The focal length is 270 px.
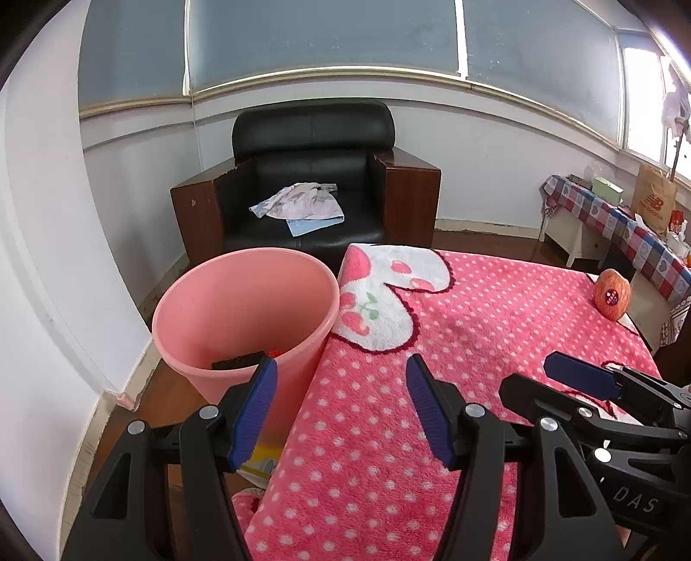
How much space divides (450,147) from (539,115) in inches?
27.66

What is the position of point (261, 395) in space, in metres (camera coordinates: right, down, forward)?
(-0.032, 0.040, 0.095)

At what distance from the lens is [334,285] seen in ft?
0.973

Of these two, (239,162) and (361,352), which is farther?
(239,162)

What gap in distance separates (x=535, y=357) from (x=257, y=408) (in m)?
0.296

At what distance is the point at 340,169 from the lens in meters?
1.143

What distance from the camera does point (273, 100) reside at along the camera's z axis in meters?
1.119

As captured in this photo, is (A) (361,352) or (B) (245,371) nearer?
(B) (245,371)

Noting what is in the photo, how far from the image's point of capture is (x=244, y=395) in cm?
8.7

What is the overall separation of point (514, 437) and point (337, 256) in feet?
2.618

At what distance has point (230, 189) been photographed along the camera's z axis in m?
0.854

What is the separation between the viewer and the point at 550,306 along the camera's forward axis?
305 mm

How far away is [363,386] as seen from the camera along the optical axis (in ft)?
0.746

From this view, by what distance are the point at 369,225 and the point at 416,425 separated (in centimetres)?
73.4

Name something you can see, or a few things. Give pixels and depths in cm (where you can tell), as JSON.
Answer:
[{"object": "pink polka-dot blanket", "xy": [475, 345], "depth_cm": 26.2}, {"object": "sticker", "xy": [611, 294]}, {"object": "pink trash bin", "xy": [242, 311], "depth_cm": 39.2}, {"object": "checkered-cloth side table", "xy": [613, 225]}, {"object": "black armchair", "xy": [311, 181]}]

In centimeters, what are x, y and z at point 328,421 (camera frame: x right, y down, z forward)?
(-1.2, 10.3, 19.5)

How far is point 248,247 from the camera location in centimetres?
82.9

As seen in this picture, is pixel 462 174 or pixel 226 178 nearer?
pixel 226 178
